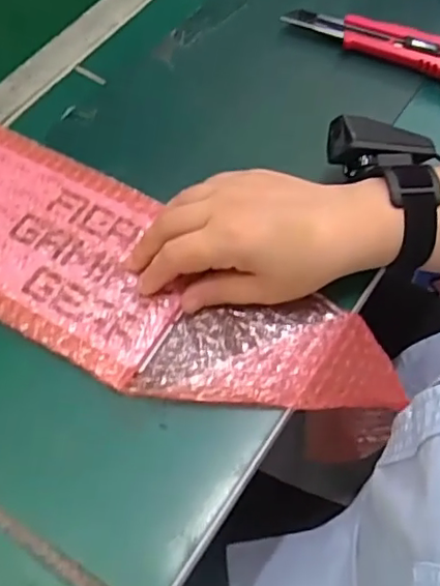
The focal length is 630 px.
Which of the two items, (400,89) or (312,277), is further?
(400,89)

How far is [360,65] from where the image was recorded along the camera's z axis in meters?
0.49

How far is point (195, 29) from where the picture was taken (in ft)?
1.74

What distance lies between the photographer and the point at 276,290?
37.4 cm

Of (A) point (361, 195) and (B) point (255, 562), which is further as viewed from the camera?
(B) point (255, 562)

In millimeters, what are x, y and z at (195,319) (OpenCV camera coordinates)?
(-16, 16, 402)

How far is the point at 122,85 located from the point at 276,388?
0.937 feet

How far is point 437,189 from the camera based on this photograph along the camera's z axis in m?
0.37

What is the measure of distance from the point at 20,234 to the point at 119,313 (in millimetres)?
96

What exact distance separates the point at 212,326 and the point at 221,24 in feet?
0.94

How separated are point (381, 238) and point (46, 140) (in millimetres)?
273

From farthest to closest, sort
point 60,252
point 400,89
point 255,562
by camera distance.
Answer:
point 255,562
point 400,89
point 60,252

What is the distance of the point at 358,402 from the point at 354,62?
0.27m

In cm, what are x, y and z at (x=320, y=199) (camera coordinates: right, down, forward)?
(6.1, -5.7, 37.3)

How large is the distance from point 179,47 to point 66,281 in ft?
0.78

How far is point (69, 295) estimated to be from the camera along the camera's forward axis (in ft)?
1.34

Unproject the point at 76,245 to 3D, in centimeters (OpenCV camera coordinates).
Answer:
(-9.6, -3.2, 42.5)

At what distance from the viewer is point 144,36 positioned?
52.1cm

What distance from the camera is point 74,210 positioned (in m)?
0.44

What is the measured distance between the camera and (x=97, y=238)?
42.7 centimetres

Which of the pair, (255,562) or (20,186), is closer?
(20,186)

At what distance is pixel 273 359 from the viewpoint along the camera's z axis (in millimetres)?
376

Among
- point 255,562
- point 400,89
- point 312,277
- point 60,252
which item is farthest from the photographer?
point 255,562
